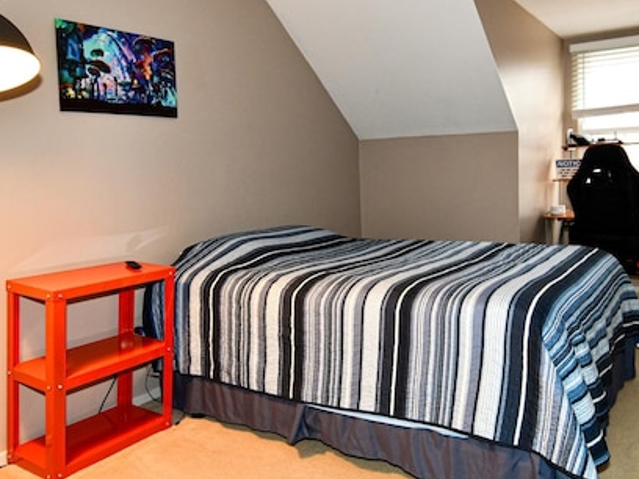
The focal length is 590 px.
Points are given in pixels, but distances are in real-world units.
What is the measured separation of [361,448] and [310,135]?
2.34 meters

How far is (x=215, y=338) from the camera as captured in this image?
8.49 ft

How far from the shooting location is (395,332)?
2.06m

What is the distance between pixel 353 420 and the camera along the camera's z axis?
2.21 m

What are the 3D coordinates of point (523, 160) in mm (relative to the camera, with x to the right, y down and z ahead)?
(1470, -568, 4109)

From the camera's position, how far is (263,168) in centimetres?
356

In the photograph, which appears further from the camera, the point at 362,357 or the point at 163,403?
the point at 163,403

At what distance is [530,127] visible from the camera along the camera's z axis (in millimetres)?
4188

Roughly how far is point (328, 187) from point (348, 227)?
16.5 inches

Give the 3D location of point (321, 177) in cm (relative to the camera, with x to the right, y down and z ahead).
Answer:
(2, -43, 411)

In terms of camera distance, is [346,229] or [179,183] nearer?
[179,183]

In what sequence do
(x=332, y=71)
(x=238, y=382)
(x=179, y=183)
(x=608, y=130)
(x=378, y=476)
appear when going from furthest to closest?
(x=608, y=130), (x=332, y=71), (x=179, y=183), (x=238, y=382), (x=378, y=476)

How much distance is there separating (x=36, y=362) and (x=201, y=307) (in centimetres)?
65

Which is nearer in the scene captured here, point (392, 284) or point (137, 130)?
point (392, 284)

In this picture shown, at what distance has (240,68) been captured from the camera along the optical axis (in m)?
3.37

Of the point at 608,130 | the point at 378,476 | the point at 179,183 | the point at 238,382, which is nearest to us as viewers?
the point at 378,476

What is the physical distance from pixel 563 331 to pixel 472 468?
0.54 m

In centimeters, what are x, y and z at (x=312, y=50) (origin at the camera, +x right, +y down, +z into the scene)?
(-4, -124, 384)

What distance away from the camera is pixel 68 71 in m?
2.52

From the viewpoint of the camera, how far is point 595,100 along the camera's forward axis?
4788 mm

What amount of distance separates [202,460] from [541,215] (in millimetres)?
3279

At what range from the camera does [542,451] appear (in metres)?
1.73

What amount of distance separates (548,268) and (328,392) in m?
1.04
